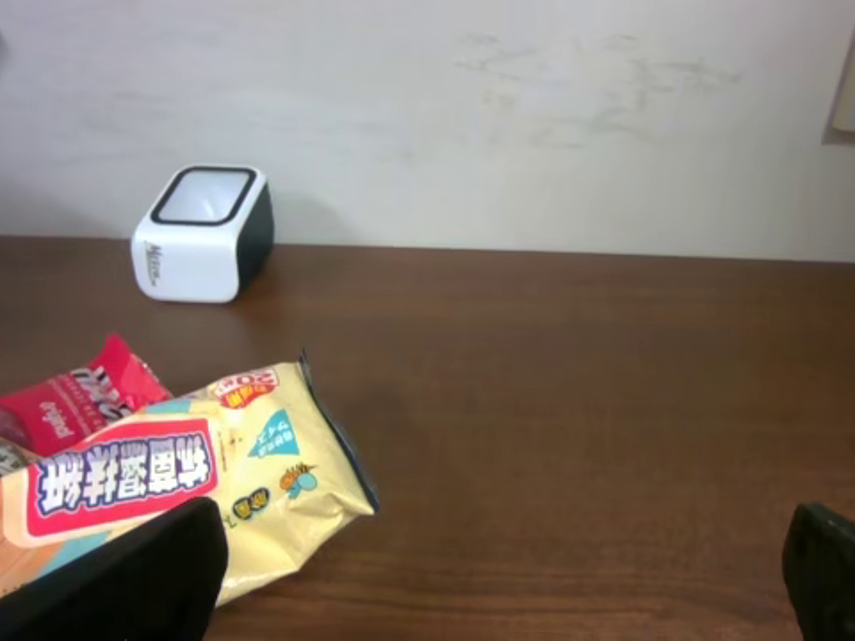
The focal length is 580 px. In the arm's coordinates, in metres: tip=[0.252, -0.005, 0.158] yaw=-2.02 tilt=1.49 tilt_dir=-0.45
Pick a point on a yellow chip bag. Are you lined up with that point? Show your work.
Yellow chip bag: at (241, 444)
Where the gripper would land, going straight down: below the image
Error right in the image ≈ -0.129 m
Error up in the image ≈ 0.155 m
Image right, in the arm's axes = (cos(yaw), sin(yaw)) = (cos(-2.02), sin(-2.02)) = (-0.434, -0.901)
Image up, in the arm's axes = (-sin(yaw), cos(yaw)) = (0.901, -0.434)
Move = error right × image right + error up × image up = -0.129 × (-0.434, -0.901) + 0.155 × (0.901, -0.434) = (0.196, 0.049) m
Target = tip + move = (0.252, -0.005) + (0.196, 0.049) = (0.448, 0.044) m
Length of the move = √(0.196² + 0.049²) = 0.202 m
Lined up (within 0.02 m)? 0.202 ≥ 0.02, so no
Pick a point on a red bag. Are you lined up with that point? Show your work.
Red bag: at (57, 410)
Where the gripper would land, going straight down: below the image
Error right in the image ≈ -0.245 m
Error up in the image ≈ 0.184 m
Image right, in the arm's axes = (cos(yaw), sin(yaw)) = (cos(-2.02), sin(-2.02)) = (-0.434, -0.901)
Image up, in the arm's axes = (-sin(yaw), cos(yaw)) = (0.901, -0.434)
Move = error right × image right + error up × image up = -0.245 × (-0.434, -0.901) + 0.184 × (0.901, -0.434) = (0.272, 0.141) m
Target = tip + move = (0.252, -0.005) + (0.272, 0.141) = (0.524, 0.136) m
Length of the move = √(0.272² + 0.141²) = 0.306 m
Lined up (within 0.02 m)? 0.306 ≥ 0.02, so no
